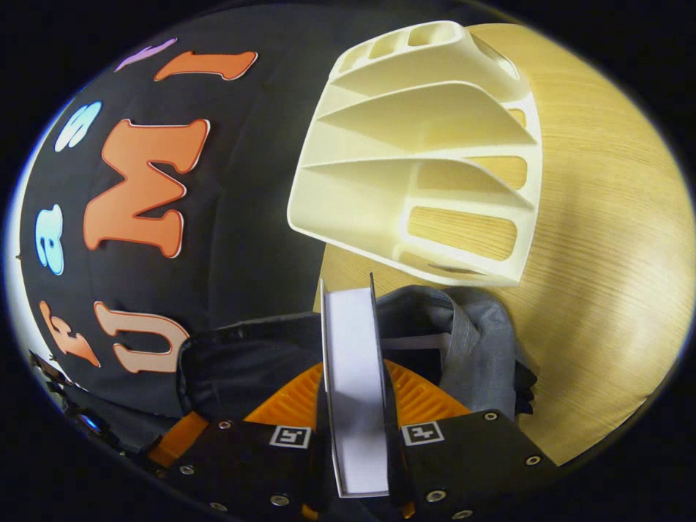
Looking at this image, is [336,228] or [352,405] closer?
[352,405]

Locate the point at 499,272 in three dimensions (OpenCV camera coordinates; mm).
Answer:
(169, 13, 223)

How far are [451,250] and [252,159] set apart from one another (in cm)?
54.6

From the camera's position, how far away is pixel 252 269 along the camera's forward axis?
629 millimetres

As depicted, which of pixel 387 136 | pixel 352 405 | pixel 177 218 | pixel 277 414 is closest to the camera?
pixel 277 414

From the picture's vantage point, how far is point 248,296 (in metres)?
0.646

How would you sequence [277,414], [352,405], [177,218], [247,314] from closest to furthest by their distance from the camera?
[277,414], [352,405], [177,218], [247,314]

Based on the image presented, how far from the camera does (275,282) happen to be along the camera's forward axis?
66.9 centimetres

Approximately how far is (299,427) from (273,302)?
0.659 metres

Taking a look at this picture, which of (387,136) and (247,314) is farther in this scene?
(247,314)

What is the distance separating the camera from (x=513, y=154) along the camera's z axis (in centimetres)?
19.8

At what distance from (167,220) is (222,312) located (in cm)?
34.2

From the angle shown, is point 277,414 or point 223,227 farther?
point 223,227

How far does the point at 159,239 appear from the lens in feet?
1.540

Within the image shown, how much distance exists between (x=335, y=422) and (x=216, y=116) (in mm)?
733

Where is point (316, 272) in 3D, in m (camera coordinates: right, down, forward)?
(-0.096, 0.040, 0.716)

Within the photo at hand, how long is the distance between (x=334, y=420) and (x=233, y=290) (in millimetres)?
613

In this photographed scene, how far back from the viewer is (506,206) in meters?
0.213

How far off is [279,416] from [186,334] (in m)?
0.701

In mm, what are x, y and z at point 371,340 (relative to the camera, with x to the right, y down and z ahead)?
(14, 52, 128)

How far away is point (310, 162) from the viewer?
286mm

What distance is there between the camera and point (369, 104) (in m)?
0.208

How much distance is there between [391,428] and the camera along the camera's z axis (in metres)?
0.068
